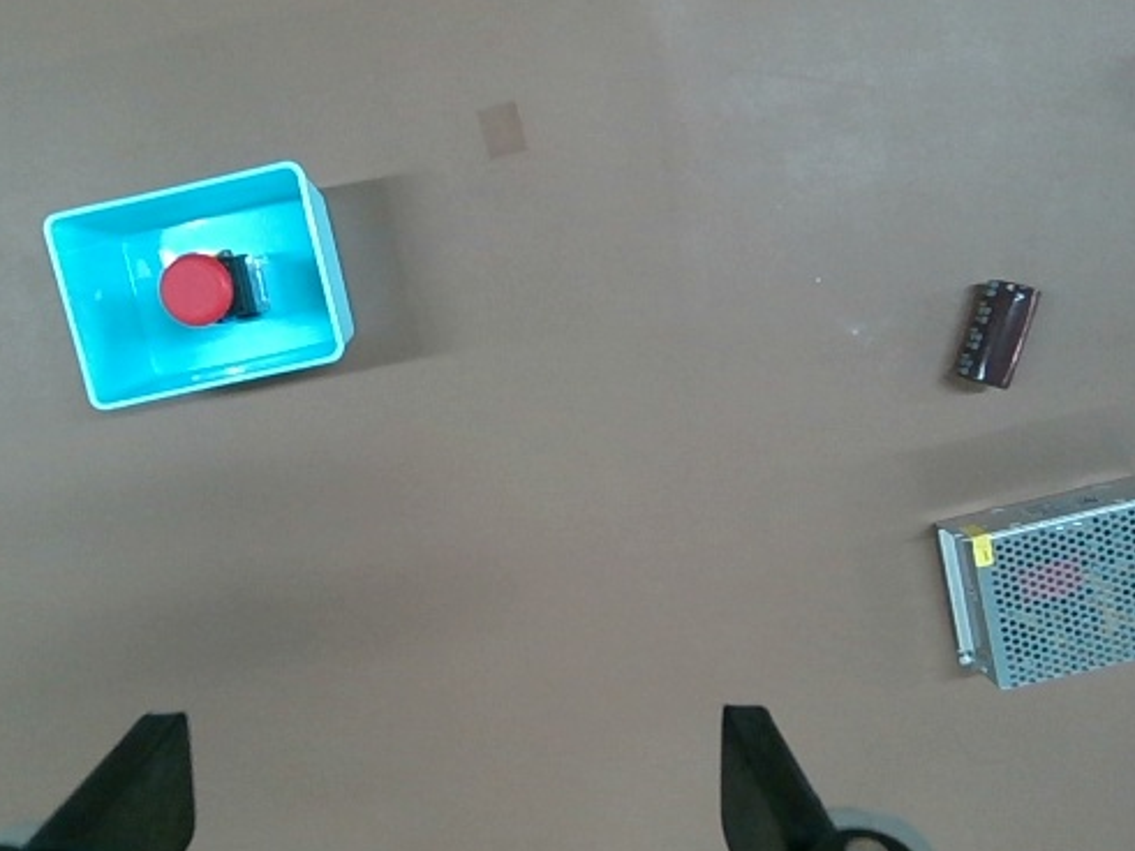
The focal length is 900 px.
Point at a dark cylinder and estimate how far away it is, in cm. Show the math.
Position in the image: (999, 334)
Edge pixels: (981, 382), (1010, 282)
Span in the image = sqrt((1010 - 981)^2 + (382 - 282)^2) = 104 px
Actual span ≈ 6.1 cm
Depth = focal length * actual span / span in the image = 900 * 6.1 / 104 = 52.8 cm
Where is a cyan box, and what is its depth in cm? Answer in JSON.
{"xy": [327, 278], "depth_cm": 48.1}
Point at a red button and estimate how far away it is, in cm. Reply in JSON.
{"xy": [195, 290], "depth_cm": 47.1}
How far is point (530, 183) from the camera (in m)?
0.539
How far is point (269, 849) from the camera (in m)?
0.594
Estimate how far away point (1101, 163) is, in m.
0.533
